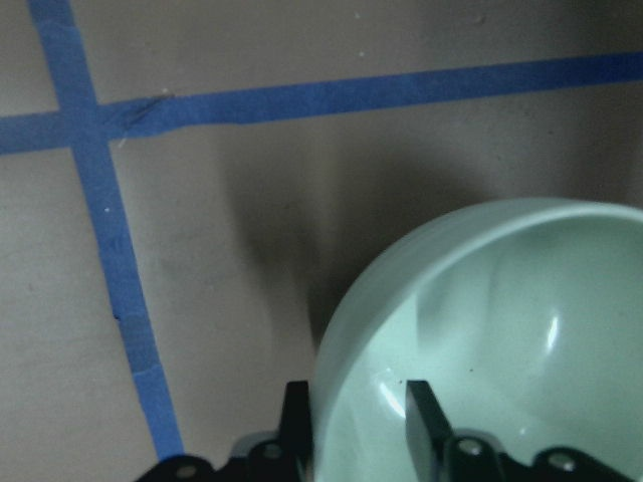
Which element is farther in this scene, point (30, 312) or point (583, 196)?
point (583, 196)

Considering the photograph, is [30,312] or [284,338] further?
[284,338]

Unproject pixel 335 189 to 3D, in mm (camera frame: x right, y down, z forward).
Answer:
(4, -18, 159)

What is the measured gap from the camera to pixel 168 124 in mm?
138

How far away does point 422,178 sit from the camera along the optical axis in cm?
16.5

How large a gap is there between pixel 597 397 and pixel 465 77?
0.425 feet

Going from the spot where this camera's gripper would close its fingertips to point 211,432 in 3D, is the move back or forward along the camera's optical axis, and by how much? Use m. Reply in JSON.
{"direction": "forward", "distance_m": 0.024}

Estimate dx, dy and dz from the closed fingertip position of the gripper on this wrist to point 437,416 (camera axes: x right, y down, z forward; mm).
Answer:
(19, -11, -35)

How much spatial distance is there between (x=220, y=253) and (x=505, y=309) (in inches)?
4.39

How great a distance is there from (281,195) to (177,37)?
0.055 m

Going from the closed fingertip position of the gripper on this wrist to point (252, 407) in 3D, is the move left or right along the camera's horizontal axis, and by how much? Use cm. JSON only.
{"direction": "left", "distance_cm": 4.0}

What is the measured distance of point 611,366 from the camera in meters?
0.175

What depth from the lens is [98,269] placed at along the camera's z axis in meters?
0.149

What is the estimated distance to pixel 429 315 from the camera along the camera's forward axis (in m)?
0.178

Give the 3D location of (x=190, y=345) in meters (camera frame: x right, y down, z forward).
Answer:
(-0.048, 0.038, 0.167)

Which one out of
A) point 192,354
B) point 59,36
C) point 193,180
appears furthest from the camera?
point 192,354

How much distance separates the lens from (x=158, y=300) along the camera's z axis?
0.518ft

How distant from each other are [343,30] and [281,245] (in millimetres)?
71

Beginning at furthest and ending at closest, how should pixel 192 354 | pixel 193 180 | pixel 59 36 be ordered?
pixel 192 354, pixel 193 180, pixel 59 36

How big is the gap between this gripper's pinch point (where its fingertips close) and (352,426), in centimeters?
1.2

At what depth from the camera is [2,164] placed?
0.131 metres

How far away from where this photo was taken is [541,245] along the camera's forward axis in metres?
0.170

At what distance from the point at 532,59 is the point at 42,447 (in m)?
0.221

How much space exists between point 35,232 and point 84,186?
21 mm

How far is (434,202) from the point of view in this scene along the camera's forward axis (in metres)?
0.170

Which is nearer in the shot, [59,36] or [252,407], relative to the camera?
[59,36]

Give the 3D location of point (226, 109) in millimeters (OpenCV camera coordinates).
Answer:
(-29, -39, 141)
